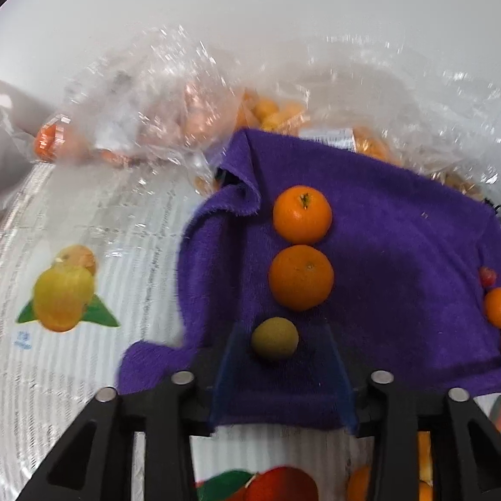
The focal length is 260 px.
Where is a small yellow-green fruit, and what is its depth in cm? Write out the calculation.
Pixel: (274, 340)
Endpoints: (274, 317), (274, 360)
Span in pixels = 360 - 317 = 43 px
Actual span ~ 2.3 cm
Distance = focal length * actual span / span in pixels = 260 * 2.3 / 43 = 13.9 cm
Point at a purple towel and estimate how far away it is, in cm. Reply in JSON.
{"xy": [406, 237], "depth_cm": 22.7}
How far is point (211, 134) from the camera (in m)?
0.19
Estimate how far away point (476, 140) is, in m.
0.23
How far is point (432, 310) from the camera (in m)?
0.19
